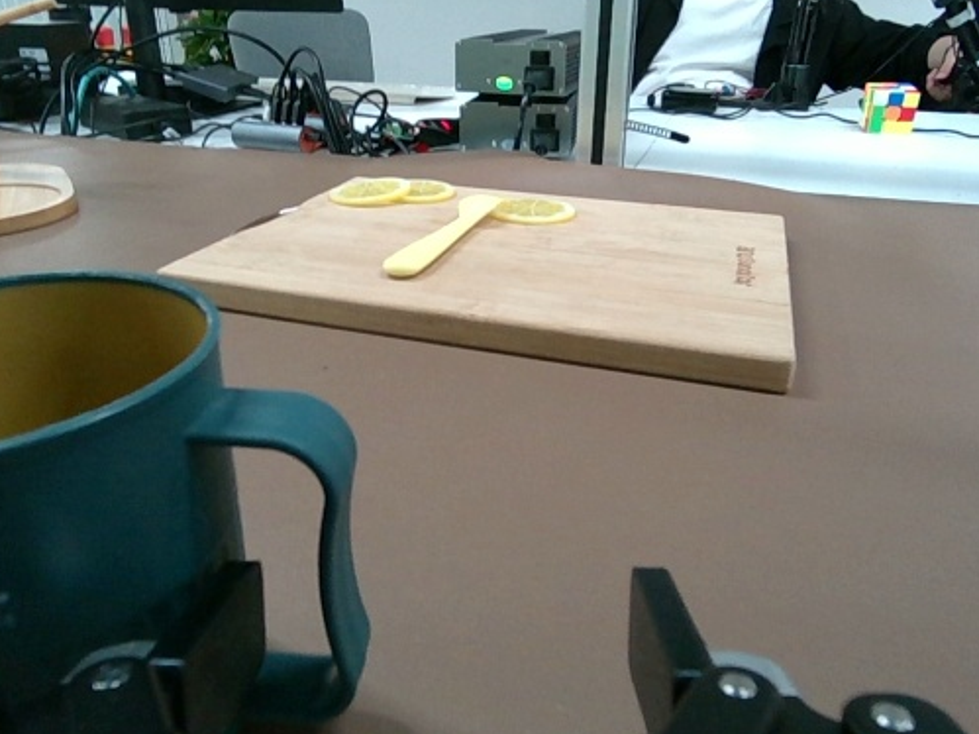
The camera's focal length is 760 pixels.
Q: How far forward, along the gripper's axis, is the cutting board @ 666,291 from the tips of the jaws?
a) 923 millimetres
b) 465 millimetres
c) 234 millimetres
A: c
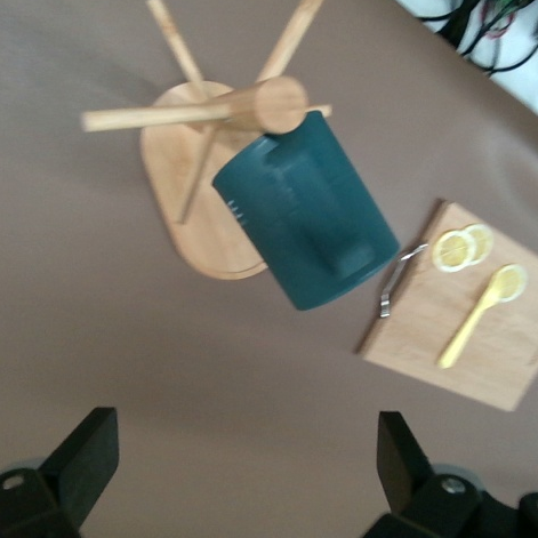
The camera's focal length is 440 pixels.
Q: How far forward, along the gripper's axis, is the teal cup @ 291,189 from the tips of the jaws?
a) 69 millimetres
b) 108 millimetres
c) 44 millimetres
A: a
